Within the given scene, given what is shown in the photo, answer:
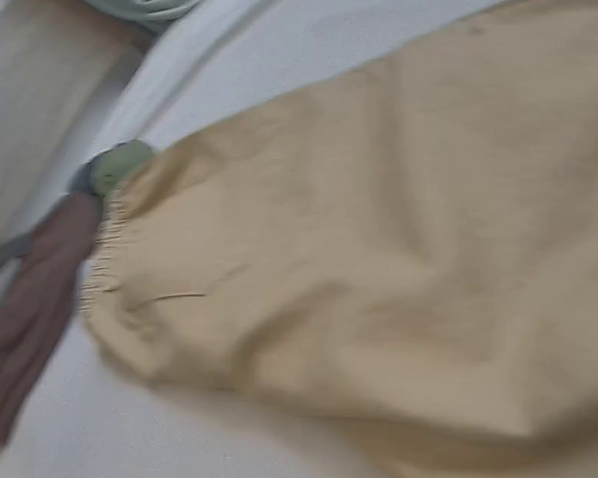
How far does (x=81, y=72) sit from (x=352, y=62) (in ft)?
3.704

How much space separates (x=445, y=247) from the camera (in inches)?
5.53

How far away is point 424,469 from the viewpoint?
0.380ft

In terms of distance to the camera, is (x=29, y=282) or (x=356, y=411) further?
(x=29, y=282)

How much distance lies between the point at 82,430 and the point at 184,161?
250mm

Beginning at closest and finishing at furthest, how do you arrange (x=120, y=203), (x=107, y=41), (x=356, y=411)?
(x=356, y=411)
(x=120, y=203)
(x=107, y=41)

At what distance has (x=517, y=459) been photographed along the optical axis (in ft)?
0.336

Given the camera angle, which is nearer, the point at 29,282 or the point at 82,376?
the point at 82,376

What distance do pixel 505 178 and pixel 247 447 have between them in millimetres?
161

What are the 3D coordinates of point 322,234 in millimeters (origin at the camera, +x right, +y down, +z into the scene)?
(11, -2, 188)

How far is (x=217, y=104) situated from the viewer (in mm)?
475

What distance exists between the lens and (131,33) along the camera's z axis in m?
1.278

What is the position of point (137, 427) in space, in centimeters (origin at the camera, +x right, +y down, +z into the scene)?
(-10.7, 12.4, 22.8)

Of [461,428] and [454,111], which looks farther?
[454,111]

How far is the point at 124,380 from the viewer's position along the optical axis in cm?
27.3

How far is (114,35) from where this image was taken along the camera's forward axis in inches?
48.40

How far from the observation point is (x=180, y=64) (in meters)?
0.786

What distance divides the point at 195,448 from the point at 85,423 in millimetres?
160

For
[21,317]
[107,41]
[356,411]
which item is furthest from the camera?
[107,41]

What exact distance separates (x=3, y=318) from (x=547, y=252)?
0.654 metres

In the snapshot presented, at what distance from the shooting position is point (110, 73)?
1.230m

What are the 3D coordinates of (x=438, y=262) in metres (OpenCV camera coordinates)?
(0.048, 0.006, 0.138)

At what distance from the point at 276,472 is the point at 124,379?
178 millimetres
